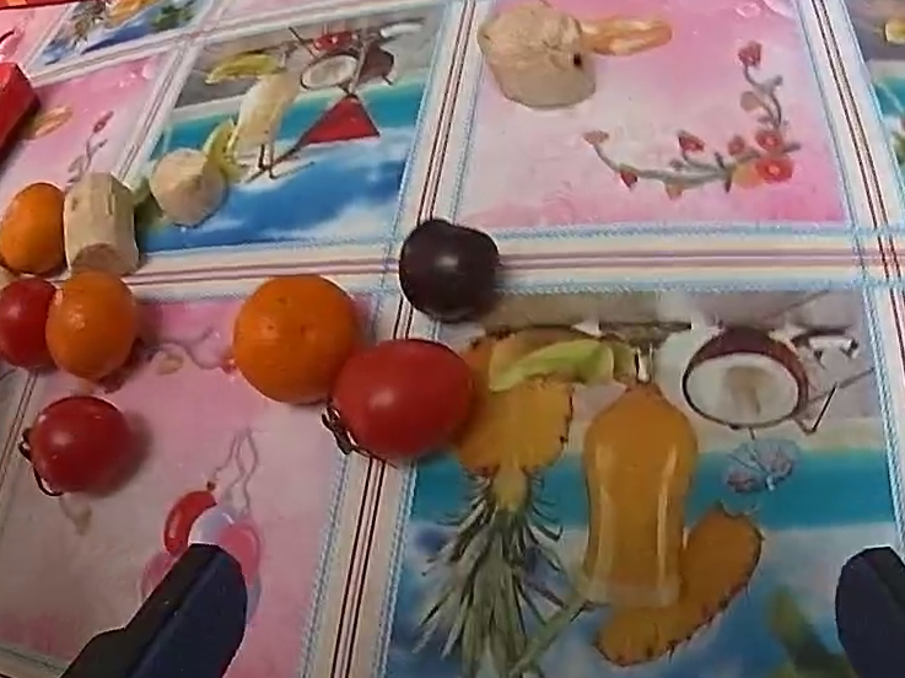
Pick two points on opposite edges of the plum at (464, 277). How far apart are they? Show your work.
Actual span ≈ 3.1 cm
Opposite edges: (397, 258), (502, 289)
Span in the image = √((502 − 397)² + (289 − 258)²) = 109 px
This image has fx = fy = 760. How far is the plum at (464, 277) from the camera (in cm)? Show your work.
Distance from the camera = focal length × actual span ÷ span in the image = 760 × 3.1 ÷ 109 = 21.6 cm
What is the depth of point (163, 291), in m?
0.244
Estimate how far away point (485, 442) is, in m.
0.197
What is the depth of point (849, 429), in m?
0.184
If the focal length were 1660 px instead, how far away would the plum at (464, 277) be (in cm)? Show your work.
Distance from the camera = focal length × actual span ÷ span in the image = 1660 × 3.1 ÷ 109 = 47.2 cm
